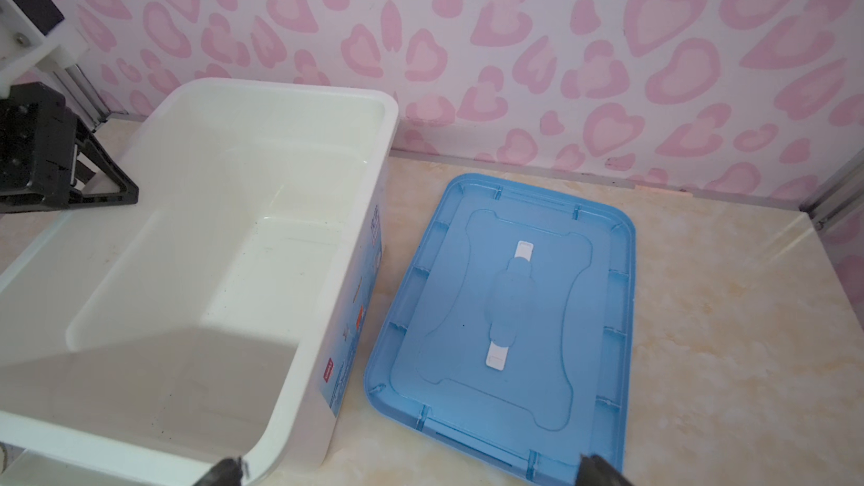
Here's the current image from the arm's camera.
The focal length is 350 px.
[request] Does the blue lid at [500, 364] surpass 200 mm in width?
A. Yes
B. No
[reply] A
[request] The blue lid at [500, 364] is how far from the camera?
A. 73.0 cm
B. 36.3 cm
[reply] B
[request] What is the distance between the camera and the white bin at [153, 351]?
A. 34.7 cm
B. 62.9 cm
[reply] A
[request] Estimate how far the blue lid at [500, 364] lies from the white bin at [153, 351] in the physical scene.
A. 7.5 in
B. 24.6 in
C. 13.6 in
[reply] C
